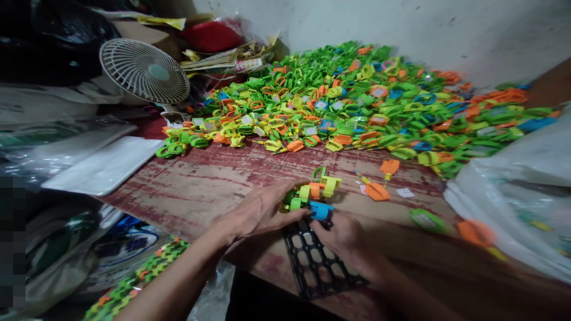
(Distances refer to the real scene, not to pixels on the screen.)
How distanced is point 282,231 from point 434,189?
41.3 cm

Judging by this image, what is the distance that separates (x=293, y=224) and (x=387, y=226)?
0.647ft

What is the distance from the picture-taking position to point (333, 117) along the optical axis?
0.530 meters

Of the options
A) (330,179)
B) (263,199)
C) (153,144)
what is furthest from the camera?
(153,144)

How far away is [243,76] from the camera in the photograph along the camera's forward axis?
0.755m

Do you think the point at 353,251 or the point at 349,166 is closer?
the point at 353,251

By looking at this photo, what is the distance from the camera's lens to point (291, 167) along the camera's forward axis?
1.394ft

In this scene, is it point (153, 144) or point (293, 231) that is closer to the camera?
point (293, 231)

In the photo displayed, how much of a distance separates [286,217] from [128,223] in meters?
0.767

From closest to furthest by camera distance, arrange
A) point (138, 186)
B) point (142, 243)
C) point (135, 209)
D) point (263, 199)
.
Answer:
point (263, 199), point (135, 209), point (138, 186), point (142, 243)

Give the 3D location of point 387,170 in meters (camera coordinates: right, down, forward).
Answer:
(0.299, 0.036, 0.393)

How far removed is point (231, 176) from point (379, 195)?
383 mm

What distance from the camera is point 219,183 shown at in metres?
0.389

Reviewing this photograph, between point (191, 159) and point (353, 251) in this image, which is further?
point (191, 159)

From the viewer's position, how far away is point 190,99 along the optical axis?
2.453ft

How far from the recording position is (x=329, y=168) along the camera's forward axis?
0.420m

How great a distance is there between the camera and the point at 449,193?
0.334 m

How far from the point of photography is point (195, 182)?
39.3 cm

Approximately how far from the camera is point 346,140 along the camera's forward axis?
45.1cm

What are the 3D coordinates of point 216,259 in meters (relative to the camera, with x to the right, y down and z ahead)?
(-0.080, 0.163, 0.174)

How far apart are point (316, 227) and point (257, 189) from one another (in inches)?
5.42

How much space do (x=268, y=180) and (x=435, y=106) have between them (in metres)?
0.635

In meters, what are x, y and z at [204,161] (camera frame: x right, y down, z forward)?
(-0.245, 0.004, 0.451)
